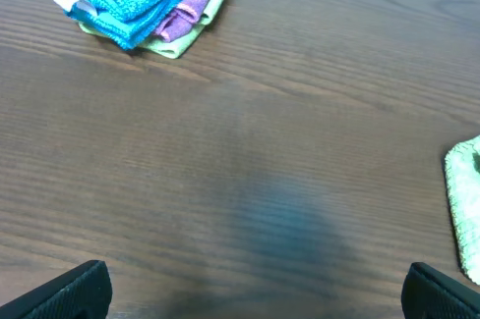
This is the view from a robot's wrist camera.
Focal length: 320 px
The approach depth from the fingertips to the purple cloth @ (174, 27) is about 0.249 m.
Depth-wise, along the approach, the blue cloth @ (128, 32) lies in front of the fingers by 0.211 m.
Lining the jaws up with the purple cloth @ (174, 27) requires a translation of 0.073 m left and 0.057 m up.
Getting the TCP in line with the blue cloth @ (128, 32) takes 0.103 m left and 0.056 m up.
